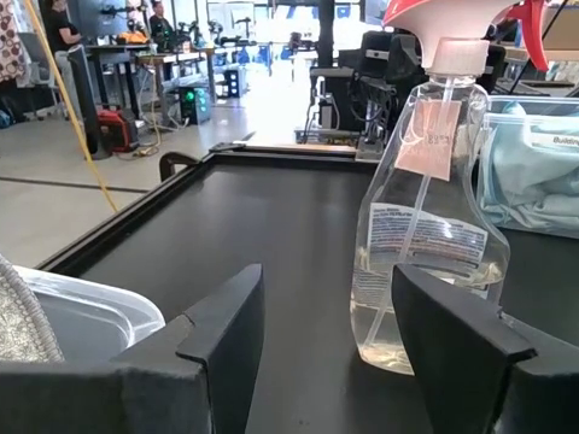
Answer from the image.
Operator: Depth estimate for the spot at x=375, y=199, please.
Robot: The distance between the camera and the spot at x=375, y=199 comes out to 9.9 inches.
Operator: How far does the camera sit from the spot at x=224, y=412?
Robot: From where the picture was taken, the spot at x=224, y=412 is about 2.7 inches away.
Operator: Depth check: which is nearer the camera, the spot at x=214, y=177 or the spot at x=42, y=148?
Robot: Of the spot at x=214, y=177 and the spot at x=42, y=148, nearest the camera position is the spot at x=214, y=177.
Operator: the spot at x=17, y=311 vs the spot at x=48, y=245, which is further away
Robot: Comparing the spot at x=48, y=245 and the spot at x=17, y=311, the more distant object is the spot at x=48, y=245.
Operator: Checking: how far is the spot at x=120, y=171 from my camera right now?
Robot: As far as I can tell, the spot at x=120, y=171 is 143.7 inches from the camera.
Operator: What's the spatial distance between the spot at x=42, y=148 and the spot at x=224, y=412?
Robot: As the crow flies, the spot at x=42, y=148 to the spot at x=224, y=412 is 203.9 inches.
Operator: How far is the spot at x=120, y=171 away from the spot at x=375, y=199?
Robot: From the spot at x=120, y=171 to the spot at x=375, y=199 it is 149.3 inches.
